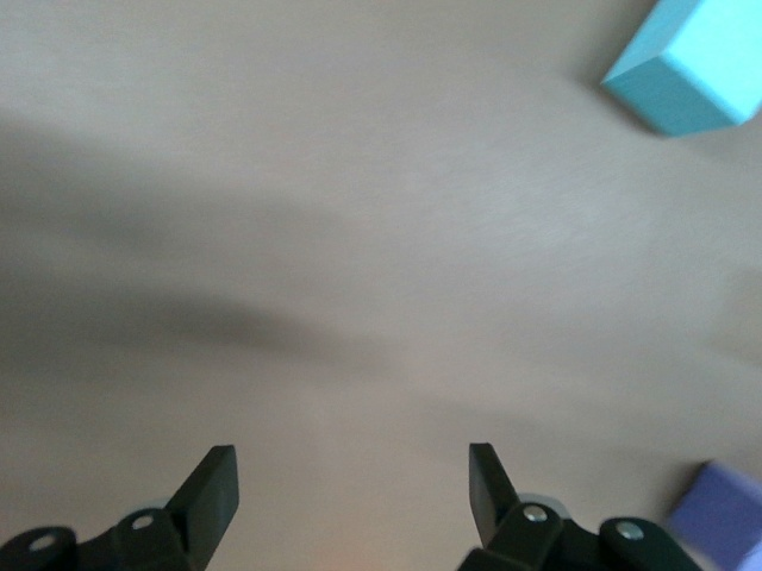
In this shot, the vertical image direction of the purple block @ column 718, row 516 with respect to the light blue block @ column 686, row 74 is down.
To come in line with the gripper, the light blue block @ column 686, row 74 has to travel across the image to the left.
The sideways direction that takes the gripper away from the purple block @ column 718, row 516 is left.
